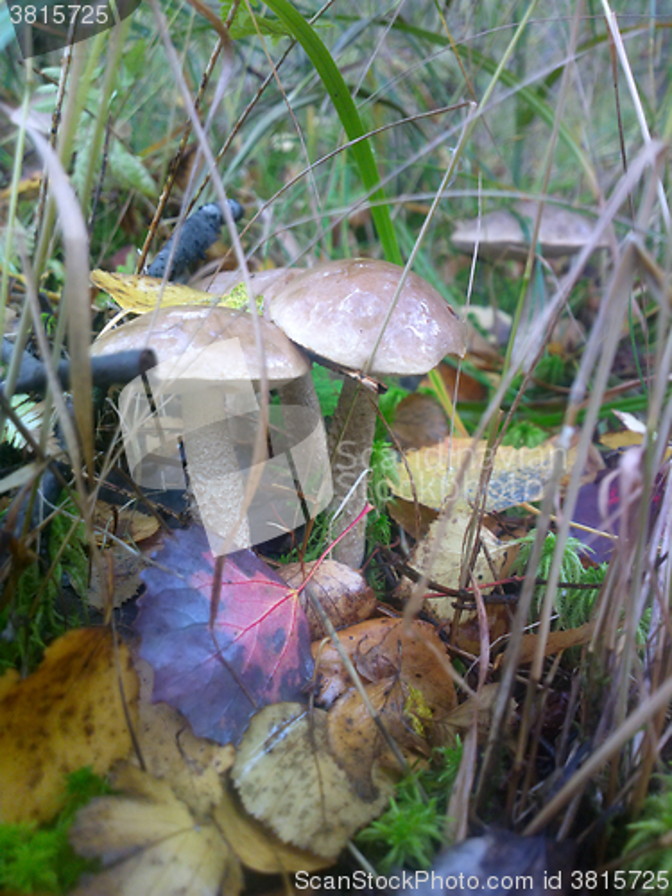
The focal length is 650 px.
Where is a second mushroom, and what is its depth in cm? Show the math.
Position in the image: (371, 348)
Edge pixels: (350, 563), (371, 262)
Size in pixels = √((371 - 350)² + (563 - 262)²) = 302 px
True size ≈ 9.1 cm
Depth = focal length × true size / size in pixels = 650 × 9.1 / 302 = 19.6 cm
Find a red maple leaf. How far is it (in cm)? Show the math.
Position in the image: (223, 646)
Edge pixels: (171, 536), (257, 710)
Size in pixels = √((257 - 171)² + (710 - 536)²) = 194 px
True size ≈ 4.6 cm
Depth = focal length × true size / size in pixels = 650 × 4.6 / 194 = 15.4 cm
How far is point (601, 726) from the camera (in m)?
0.14
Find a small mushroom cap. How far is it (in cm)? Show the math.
Position in the image: (206, 344)
Edge pixels: (97, 339), (305, 359)
Size in pixels = √((305 - 97)² + (359 - 339)²) = 209 px
True size ≈ 5.5 cm
Depth = focal length × true size / size in pixels = 650 × 5.5 / 209 = 17.1 cm
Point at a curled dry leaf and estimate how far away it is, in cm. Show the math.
Position in the image: (301, 782)
Edge pixels: (251, 721), (348, 839)
Size in pixels = √((348 - 251)² + (839 - 721)²) = 153 px
True size ≈ 3.3 cm
Depth = focal length × true size / size in pixels = 650 × 3.3 / 153 = 14.0 cm
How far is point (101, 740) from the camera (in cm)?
14.3
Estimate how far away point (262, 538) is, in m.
0.23
